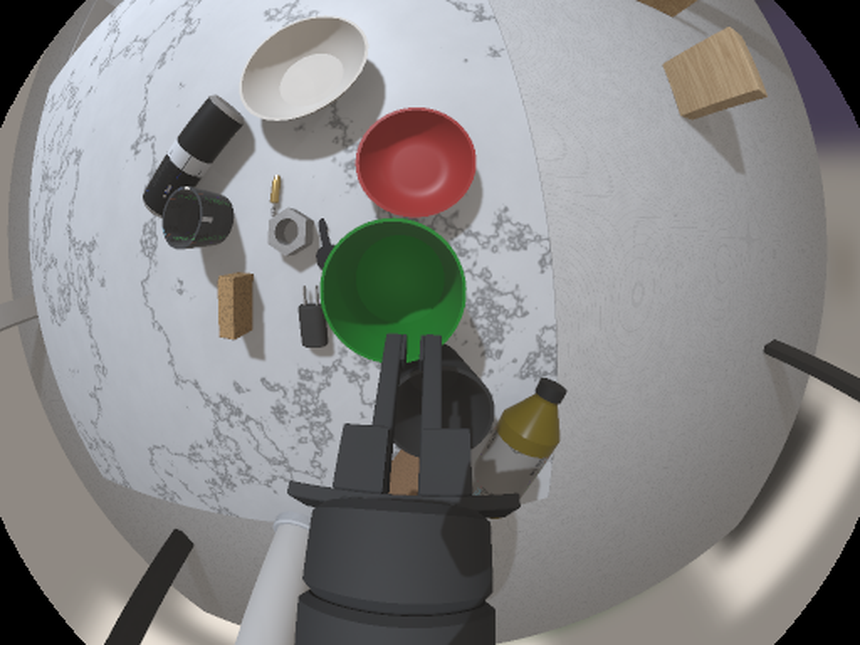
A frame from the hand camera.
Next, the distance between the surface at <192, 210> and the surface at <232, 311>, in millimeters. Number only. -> 129
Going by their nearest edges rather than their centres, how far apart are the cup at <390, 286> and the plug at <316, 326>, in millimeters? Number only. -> 32
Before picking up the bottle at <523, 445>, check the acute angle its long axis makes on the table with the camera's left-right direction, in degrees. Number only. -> 70
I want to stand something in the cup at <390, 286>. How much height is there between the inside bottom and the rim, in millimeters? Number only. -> 79
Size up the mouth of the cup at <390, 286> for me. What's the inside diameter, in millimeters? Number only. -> 90
